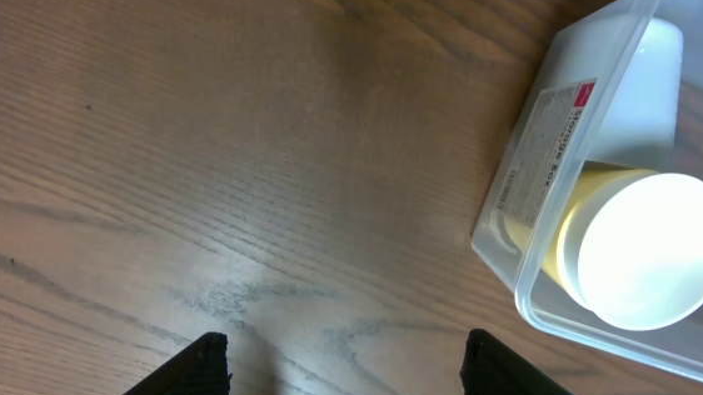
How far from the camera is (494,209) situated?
275 mm

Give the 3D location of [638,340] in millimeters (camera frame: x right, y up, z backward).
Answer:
(153, -77, -219)

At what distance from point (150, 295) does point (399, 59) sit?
0.782ft

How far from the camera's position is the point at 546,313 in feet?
0.682

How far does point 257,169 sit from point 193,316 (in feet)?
0.388

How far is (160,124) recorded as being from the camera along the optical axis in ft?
0.862

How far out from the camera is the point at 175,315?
287 mm

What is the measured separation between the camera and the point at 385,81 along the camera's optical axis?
27.3cm

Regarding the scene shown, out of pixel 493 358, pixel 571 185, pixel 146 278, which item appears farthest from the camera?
pixel 146 278

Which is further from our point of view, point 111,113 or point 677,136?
point 677,136

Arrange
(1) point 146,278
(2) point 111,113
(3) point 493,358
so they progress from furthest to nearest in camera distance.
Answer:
(1) point 146,278
(2) point 111,113
(3) point 493,358

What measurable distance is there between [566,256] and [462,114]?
120 millimetres

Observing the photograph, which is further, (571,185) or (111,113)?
(111,113)

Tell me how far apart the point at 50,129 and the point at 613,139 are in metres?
0.336

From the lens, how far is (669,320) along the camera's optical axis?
0.202m

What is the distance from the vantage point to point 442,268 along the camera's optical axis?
0.988ft

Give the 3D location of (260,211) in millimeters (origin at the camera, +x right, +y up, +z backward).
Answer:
(-63, -10, -280)

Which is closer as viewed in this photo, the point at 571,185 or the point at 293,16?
the point at 571,185

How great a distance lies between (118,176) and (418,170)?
0.204 m

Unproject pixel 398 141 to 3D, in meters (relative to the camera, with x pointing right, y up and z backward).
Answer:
(0.032, 0.038, -0.281)

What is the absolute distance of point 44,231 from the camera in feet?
0.876

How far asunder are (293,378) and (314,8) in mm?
264

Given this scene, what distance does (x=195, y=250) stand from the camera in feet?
0.919
